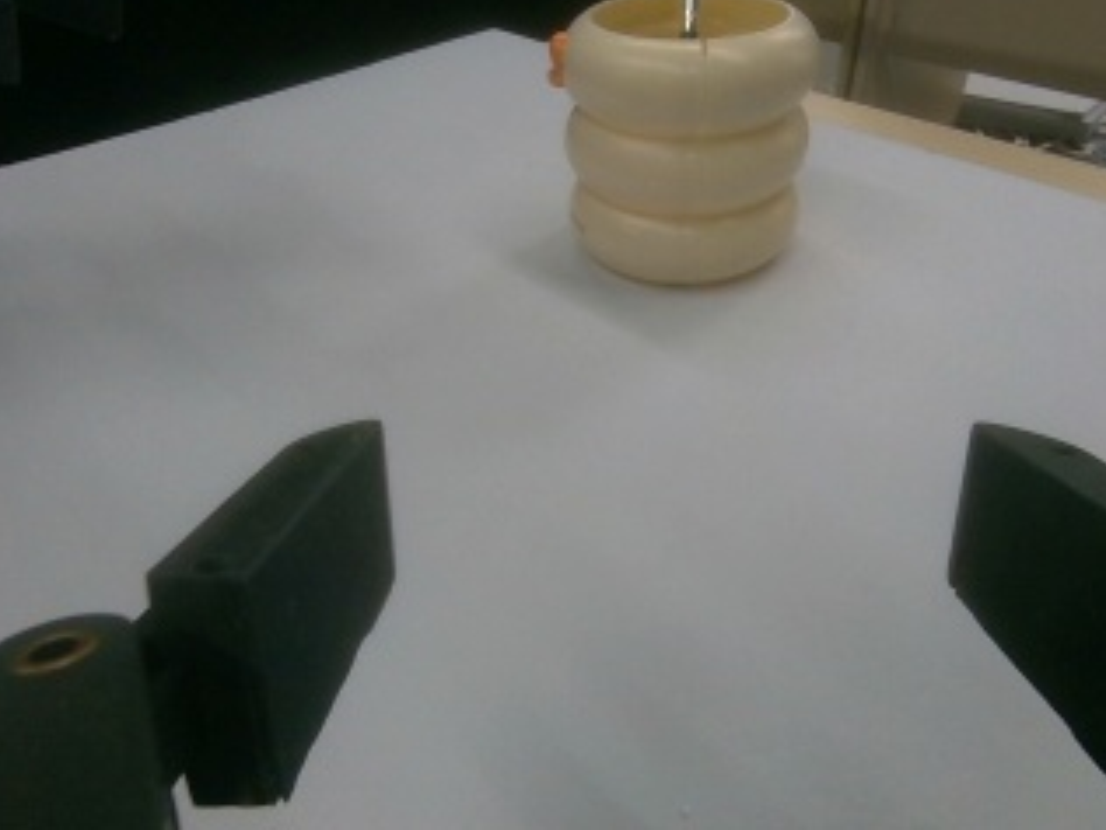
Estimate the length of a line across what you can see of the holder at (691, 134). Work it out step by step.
Real size ≈ 9.8 cm
Edge pixels: (565, 138), (806, 138)
Size in pixels = 806 - 565 = 241 px
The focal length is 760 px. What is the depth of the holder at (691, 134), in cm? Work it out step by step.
Distance from the camera = focal length × real size / size in pixels = 760 × 9.8 / 241 = 30.9 cm
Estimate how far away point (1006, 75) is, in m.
1.423
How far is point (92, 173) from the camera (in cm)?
44.2
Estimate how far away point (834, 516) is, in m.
0.230
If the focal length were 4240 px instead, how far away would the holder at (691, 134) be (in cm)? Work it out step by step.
Distance from the camera = focal length × real size / size in pixels = 4240 × 9.8 / 241 = 172.4 cm
